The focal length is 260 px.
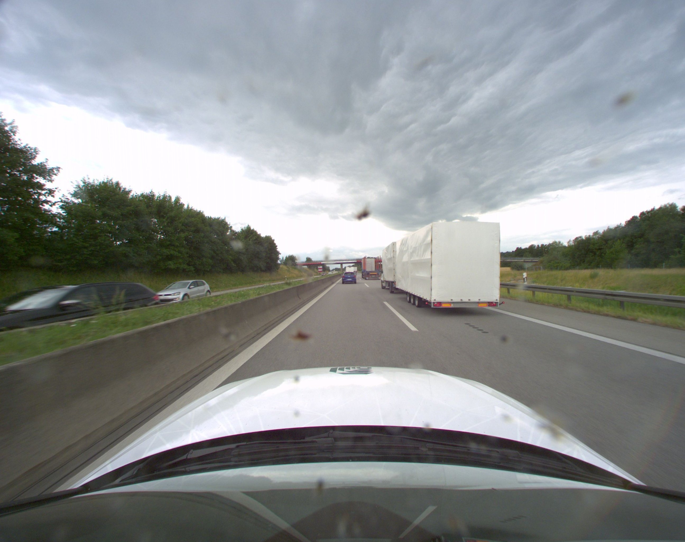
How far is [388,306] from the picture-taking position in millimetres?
10946

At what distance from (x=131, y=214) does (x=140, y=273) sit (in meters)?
6.32

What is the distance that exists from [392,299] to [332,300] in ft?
10.3

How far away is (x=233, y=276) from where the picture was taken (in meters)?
47.4

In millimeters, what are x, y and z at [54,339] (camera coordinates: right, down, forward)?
(-3349, 793, 2927)

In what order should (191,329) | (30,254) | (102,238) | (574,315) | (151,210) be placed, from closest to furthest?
1. (191,329)
2. (574,315)
3. (30,254)
4. (102,238)
5. (151,210)

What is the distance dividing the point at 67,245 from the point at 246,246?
30.7m

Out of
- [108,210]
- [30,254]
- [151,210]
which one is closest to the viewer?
[30,254]

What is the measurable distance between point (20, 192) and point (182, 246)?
1655 cm

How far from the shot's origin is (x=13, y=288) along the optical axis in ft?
53.7

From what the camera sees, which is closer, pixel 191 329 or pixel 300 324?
pixel 191 329

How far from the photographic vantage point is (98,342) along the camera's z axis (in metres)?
2.68

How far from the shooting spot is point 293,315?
912 centimetres

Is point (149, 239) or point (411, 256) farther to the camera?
point (149, 239)

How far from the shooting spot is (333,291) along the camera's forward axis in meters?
19.1

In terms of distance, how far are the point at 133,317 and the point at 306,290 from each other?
1009 centimetres

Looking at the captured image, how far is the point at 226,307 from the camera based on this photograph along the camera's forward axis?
17.7 ft

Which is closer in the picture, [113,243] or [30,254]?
[30,254]

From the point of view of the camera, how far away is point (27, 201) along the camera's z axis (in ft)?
59.0

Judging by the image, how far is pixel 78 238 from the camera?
66.4 ft

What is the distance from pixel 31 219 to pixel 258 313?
21.3m

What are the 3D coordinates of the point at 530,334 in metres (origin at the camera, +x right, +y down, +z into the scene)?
(4.16, 1.45, 5.83)

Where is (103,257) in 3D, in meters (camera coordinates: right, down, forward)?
(-21.28, -1.07, 22.39)
